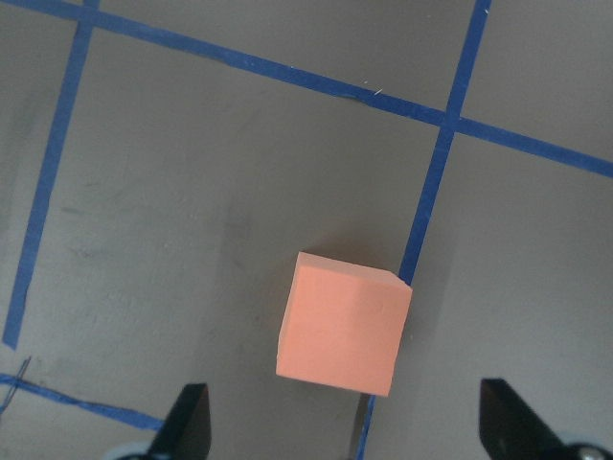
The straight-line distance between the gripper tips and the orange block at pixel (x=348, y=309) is 7 centimeters.
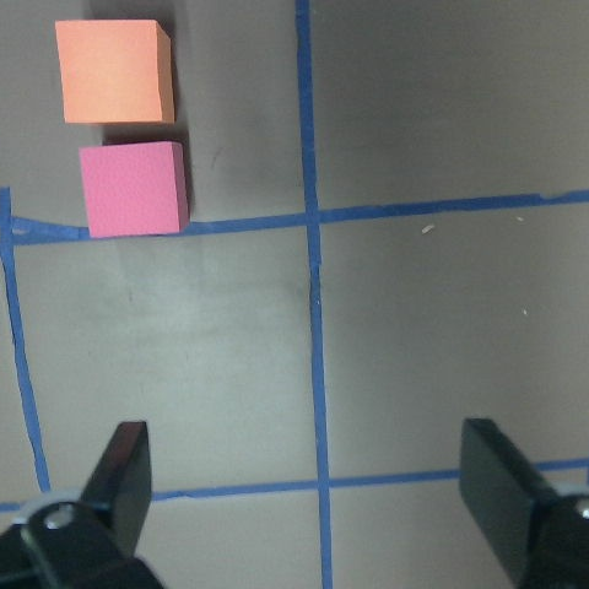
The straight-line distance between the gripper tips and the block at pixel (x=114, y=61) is 29 centimeters.
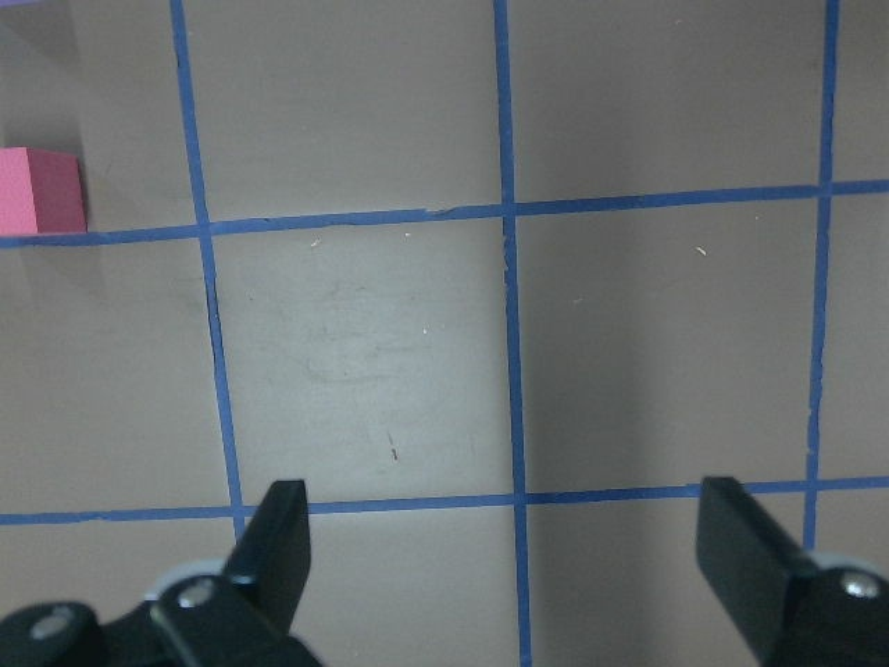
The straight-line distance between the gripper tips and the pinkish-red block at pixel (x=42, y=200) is 45 centimeters.
